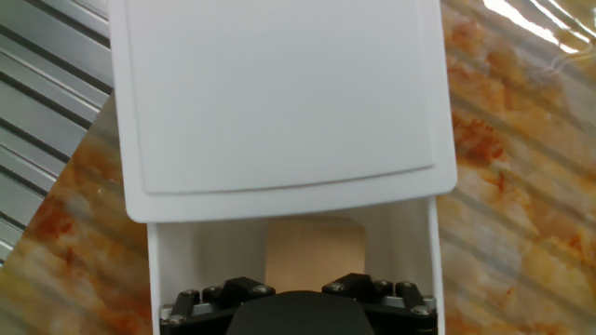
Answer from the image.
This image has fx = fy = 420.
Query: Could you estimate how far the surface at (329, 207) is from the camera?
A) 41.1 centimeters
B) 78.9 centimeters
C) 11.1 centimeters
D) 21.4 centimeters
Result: D
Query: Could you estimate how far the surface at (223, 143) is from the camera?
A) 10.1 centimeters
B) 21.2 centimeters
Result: B
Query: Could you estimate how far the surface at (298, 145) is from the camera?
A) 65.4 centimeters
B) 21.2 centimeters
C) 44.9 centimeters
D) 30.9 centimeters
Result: B
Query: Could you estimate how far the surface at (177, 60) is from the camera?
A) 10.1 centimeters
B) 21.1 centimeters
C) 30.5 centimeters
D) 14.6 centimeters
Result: B
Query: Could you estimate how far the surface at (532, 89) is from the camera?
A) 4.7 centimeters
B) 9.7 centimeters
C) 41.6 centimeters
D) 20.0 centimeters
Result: C
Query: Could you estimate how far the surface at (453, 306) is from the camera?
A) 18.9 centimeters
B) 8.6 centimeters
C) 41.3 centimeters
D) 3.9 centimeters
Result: C
